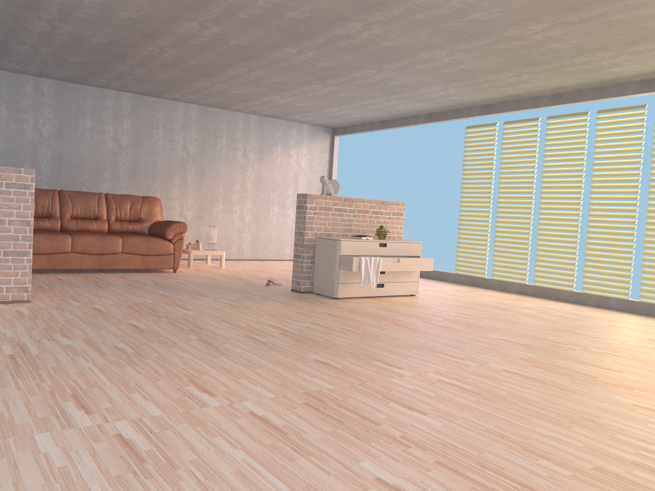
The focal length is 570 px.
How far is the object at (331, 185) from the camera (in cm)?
621.8
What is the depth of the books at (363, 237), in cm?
606.9
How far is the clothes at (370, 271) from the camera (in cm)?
567.5
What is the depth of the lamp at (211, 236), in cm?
832.4
